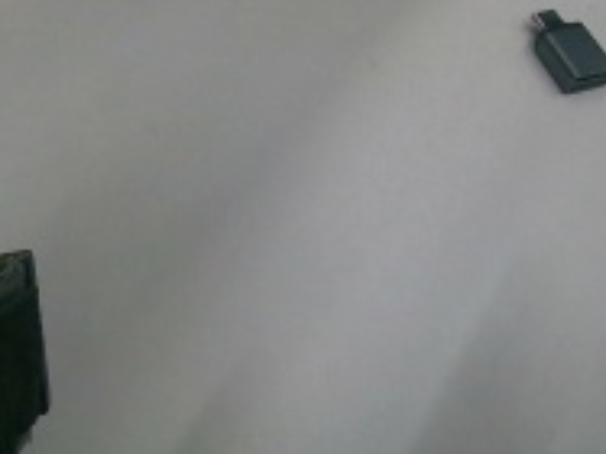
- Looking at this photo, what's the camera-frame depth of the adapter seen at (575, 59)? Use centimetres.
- 18 centimetres
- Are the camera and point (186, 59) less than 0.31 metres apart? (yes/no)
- yes
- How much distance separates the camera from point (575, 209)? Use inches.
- 6 inches
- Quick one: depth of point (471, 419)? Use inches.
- 5 inches
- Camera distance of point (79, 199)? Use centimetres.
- 15 centimetres
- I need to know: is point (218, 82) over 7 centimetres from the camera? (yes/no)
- yes
